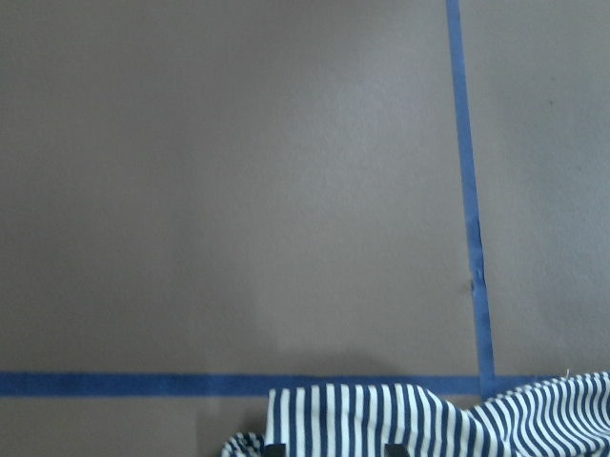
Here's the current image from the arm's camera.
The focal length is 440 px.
| distance from camera to the spot at pixel (x=583, y=129) | 30.8 cm. |
| camera range to the spot at pixel (x=439, y=126) | 27.2 cm. |
| closer to viewer the spot at pixel (x=409, y=221) vs the spot at pixel (x=40, y=272) | The spot at pixel (x=40, y=272). |
| sensor-to-spot at pixel (x=223, y=115) distance | 23.3 cm. |
| lens-to-spot at pixel (x=521, y=262) distance | 26.4 cm. |
| the spot at pixel (x=439, y=126)–the spot at pixel (x=282, y=120) distance | 9.9 cm. |
